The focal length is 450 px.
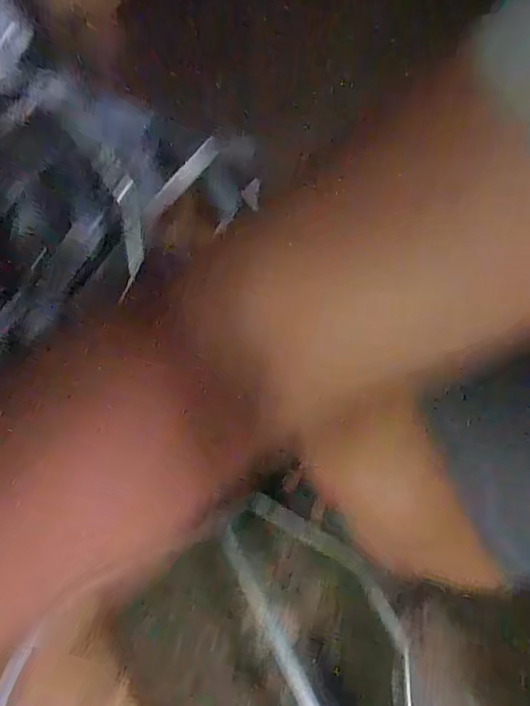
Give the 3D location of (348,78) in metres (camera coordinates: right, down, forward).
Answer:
(0.110, -0.363, 0.598)

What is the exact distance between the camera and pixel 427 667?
60.2 centimetres

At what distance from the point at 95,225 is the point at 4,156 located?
0.432 feet

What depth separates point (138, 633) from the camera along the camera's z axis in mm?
605

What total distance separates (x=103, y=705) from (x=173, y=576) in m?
0.162

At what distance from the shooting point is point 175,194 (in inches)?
33.09

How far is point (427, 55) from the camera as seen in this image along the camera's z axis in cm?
39.3

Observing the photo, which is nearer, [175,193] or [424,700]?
[424,700]

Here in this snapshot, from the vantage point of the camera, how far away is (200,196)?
2.775ft

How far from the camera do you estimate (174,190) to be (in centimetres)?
83.6

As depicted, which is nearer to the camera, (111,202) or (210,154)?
(111,202)

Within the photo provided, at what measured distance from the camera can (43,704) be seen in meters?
0.544

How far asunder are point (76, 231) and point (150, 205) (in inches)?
9.73

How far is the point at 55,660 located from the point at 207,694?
200mm

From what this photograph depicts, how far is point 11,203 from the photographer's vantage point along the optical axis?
1.938ft

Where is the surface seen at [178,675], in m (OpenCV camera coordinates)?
(-0.114, 0.425, 0.597)

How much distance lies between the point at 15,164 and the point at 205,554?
0.590 meters

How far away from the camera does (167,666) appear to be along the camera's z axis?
1.963 feet

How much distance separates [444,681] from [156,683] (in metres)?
0.376

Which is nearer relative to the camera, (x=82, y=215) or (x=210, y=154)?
(x=82, y=215)

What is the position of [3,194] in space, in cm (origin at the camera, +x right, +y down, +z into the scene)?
(-33.8, -20.4, 58.5)
